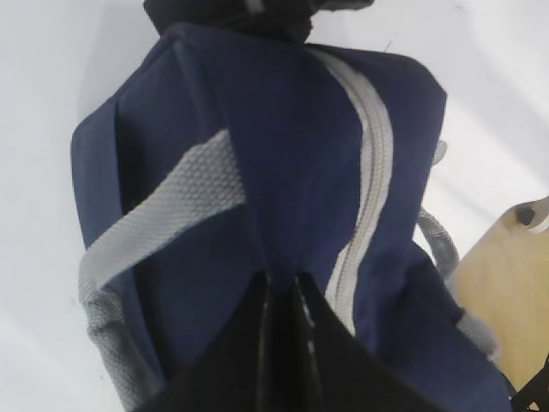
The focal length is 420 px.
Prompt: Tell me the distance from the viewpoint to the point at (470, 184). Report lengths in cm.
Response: 39.4 cm

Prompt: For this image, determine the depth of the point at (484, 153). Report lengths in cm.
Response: 39.9 cm

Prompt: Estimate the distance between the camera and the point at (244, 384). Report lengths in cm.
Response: 6.7 cm

